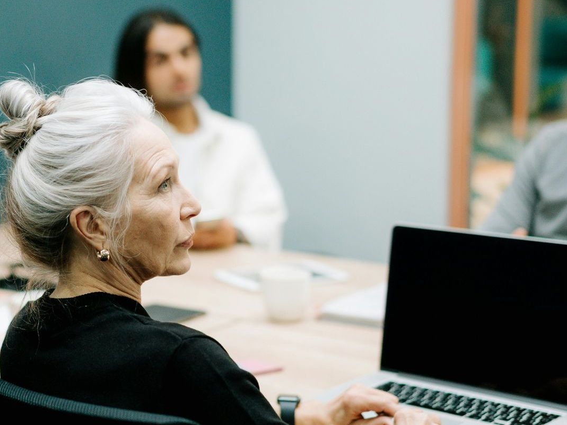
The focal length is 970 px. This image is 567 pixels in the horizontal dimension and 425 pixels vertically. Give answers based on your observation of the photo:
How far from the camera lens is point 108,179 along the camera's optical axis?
1289 mm

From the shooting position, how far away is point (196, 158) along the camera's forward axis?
3.36 metres

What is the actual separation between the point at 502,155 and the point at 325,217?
76 centimetres

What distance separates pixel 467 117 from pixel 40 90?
8.51ft

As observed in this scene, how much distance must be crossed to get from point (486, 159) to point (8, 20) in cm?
191

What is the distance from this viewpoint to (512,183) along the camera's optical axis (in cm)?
277

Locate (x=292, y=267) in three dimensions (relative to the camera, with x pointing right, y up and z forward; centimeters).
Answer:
(2, -15, 259)

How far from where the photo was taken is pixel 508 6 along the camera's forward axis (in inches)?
150

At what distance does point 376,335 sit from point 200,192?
1431 mm

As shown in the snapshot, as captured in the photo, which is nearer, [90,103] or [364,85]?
[90,103]

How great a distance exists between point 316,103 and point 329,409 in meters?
2.69

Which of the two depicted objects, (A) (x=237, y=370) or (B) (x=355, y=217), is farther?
(B) (x=355, y=217)

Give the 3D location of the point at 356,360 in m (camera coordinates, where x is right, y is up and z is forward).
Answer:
(0.14, -0.28, 1.89)

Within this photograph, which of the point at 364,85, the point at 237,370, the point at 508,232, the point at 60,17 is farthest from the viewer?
the point at 364,85

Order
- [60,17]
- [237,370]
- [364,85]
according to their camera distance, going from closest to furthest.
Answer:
[237,370]
[60,17]
[364,85]

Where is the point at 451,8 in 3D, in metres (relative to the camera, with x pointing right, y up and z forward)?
(0.63, 0.77, 3.73)

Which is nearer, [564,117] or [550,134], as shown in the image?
[550,134]

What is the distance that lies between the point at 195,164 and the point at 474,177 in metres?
1.19

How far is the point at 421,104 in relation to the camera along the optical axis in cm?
385

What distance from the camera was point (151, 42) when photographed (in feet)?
10.7

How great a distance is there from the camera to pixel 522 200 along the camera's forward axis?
2.75 m

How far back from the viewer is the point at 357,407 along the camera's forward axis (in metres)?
1.47

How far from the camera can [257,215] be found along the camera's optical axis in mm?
3350
